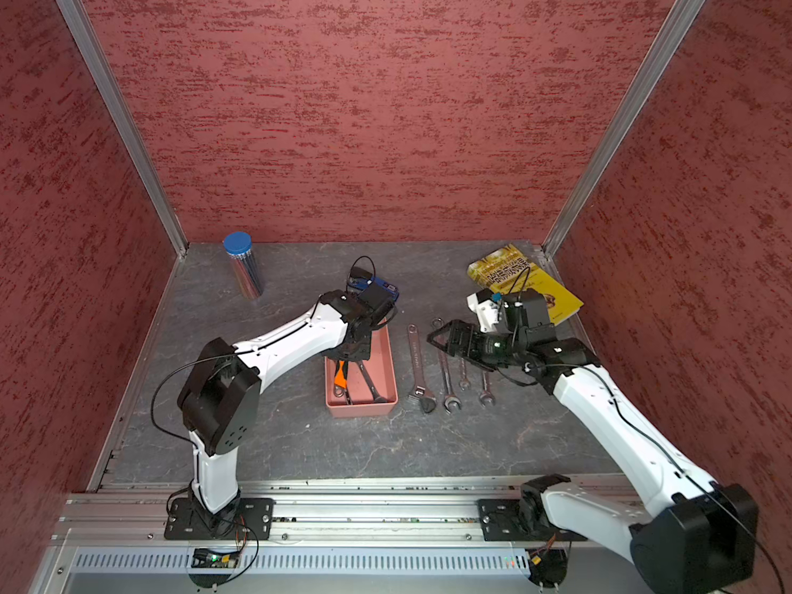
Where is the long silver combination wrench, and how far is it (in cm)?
(421, 388), 92.7 cm
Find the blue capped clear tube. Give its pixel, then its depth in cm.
(237, 245), 95.4 cm
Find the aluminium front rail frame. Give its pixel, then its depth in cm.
(389, 544), 73.5 cm
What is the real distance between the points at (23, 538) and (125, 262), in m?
0.58
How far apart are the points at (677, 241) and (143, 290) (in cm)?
127.3
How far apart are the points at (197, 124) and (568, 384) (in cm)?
96.4
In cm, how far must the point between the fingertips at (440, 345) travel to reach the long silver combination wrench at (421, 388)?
18.1
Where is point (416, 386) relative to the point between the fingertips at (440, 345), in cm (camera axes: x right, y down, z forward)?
-2.6, 12.1, 13.2
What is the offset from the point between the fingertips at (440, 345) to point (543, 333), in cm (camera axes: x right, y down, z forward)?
12.1, -5.0, -18.2
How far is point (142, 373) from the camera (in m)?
1.00
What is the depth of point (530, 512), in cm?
66.4
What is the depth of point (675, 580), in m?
0.40
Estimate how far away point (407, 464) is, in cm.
82.7
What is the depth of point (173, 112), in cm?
93.3
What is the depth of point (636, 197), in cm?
91.0
